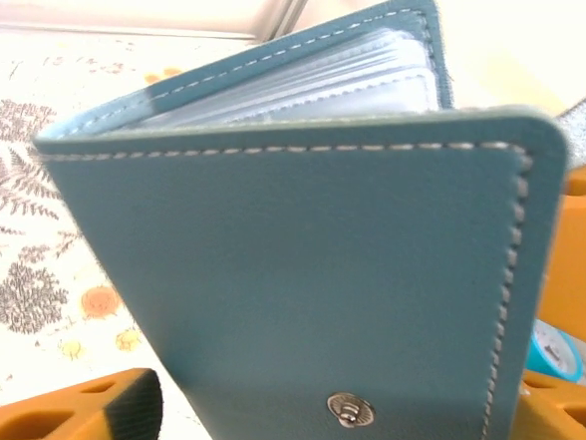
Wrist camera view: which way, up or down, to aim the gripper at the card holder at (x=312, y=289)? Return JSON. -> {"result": "up"}
